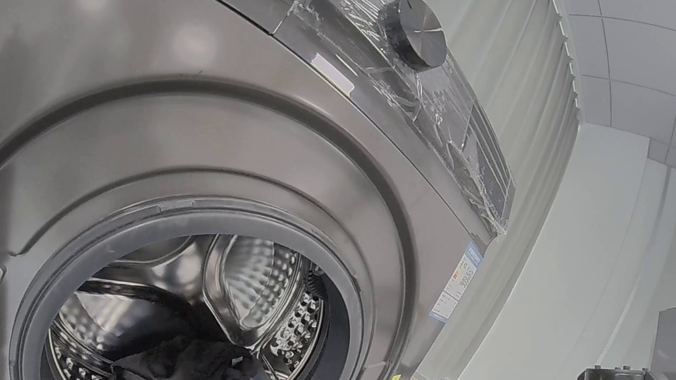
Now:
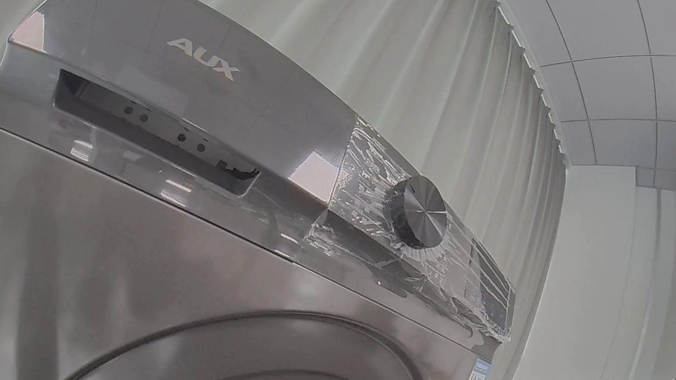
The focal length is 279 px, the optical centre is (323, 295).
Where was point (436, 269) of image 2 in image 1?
[432, 102]
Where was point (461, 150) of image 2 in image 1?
[473, 71]
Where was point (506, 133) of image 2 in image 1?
[523, 67]
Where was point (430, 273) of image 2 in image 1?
[426, 103]
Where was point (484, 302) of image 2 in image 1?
[482, 174]
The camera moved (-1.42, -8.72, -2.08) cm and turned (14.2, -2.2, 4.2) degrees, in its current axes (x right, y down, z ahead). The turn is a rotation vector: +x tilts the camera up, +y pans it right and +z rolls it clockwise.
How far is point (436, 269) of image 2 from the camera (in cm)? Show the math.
In image 1: (432, 102)
Lens distortion: too large to triangulate
Depth ~ 23.9 cm
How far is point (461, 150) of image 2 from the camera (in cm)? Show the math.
In image 1: (473, 71)
Lens distortion: too large to triangulate
Depth ~ 102.2 cm
